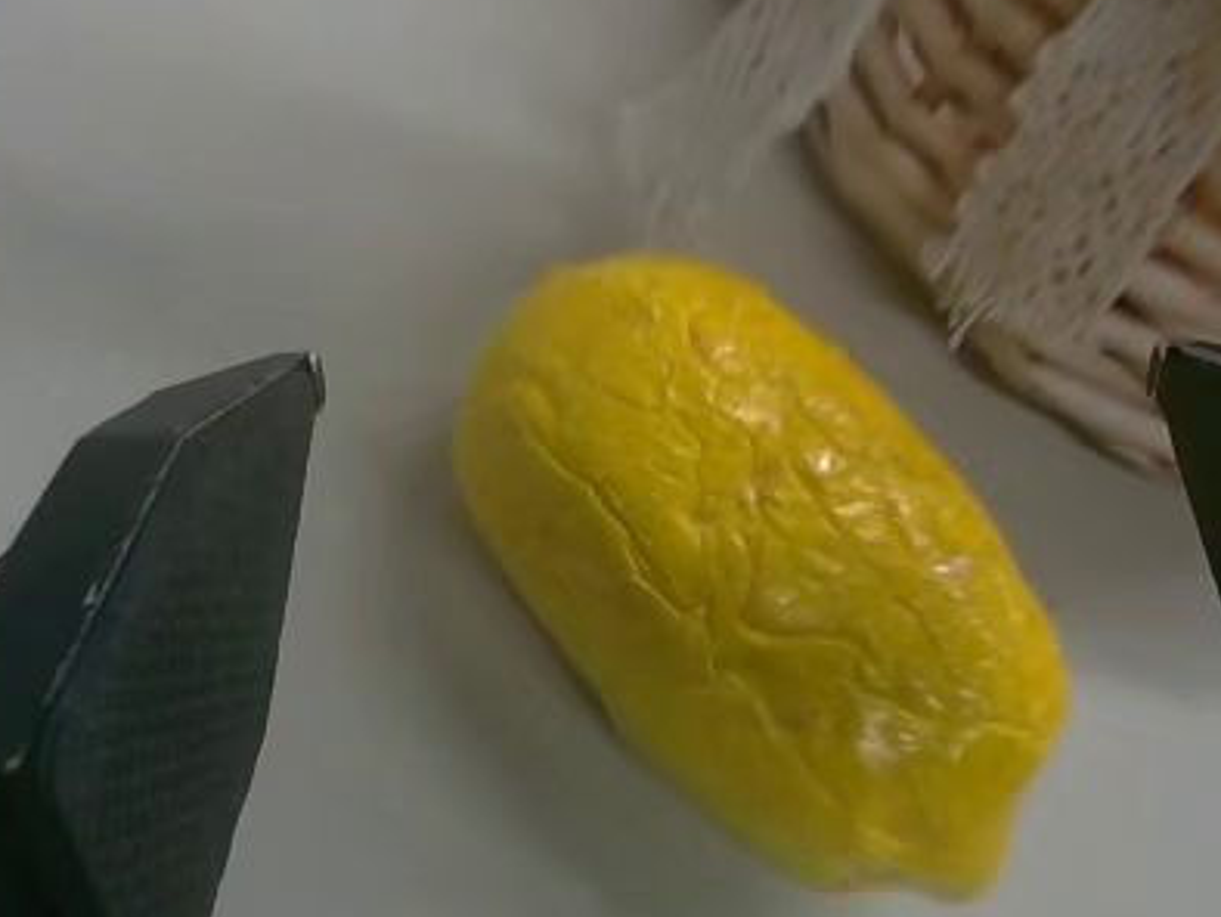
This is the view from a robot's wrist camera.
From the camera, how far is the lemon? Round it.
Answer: It's about 12 centimeters away.
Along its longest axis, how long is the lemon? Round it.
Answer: Estimated 8 centimeters.
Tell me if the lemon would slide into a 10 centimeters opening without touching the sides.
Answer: Yes
